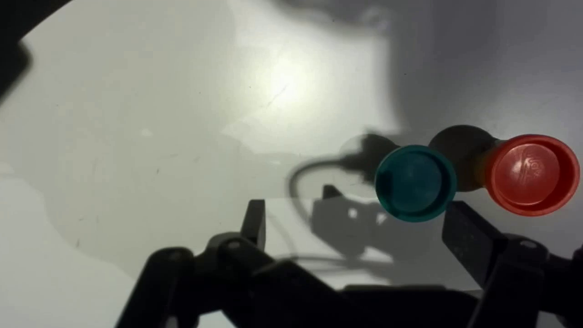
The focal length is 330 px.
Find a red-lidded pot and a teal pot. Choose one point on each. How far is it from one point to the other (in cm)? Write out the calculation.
Red-lidded pot: at (531, 175), depth: about 20.8 cm
Teal pot: at (415, 183), depth: about 22.2 cm
Gap in the image plane: about 6.7 cm
Depth gap = 22.2 - 20.8 = 1.4 cm
Distance = sqrt(gap in the image plane^2 + depth gap^2) = sqrt(6.7^2 + 1.4^2) = 6.8 cm
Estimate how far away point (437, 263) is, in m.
0.278
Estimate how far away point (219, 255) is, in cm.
11.1
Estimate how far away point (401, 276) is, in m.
0.285
